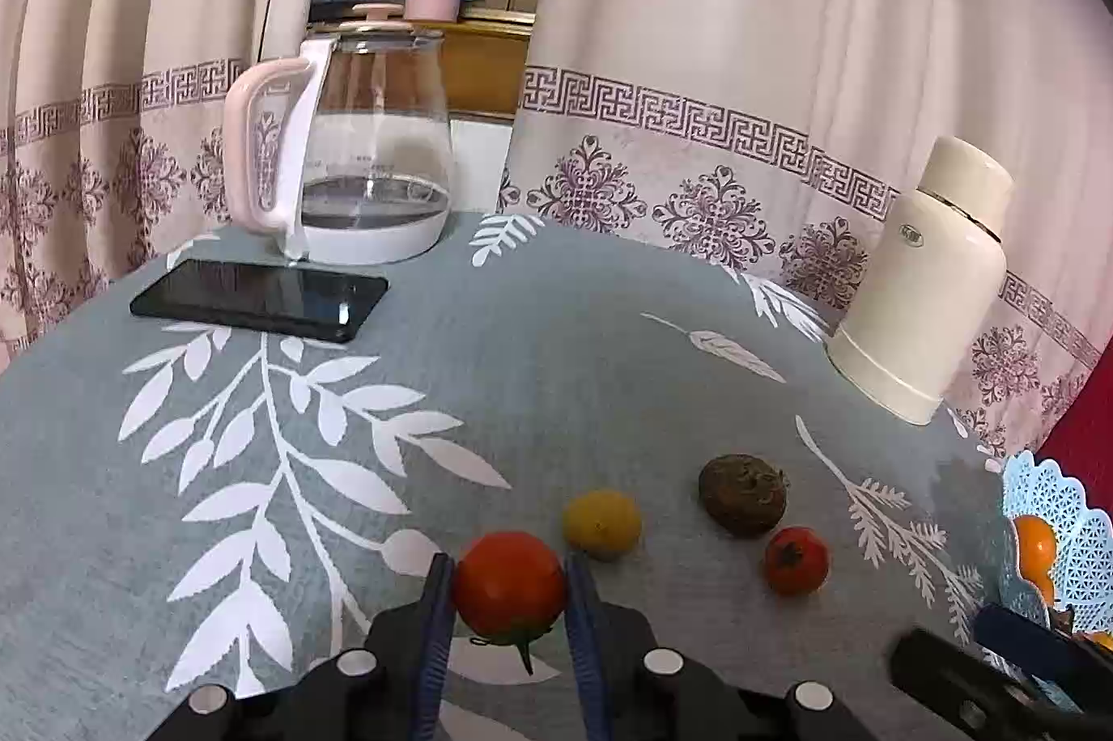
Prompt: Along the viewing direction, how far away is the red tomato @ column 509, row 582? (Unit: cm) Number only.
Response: 11.0

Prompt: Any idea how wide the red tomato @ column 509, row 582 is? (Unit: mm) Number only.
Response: 27

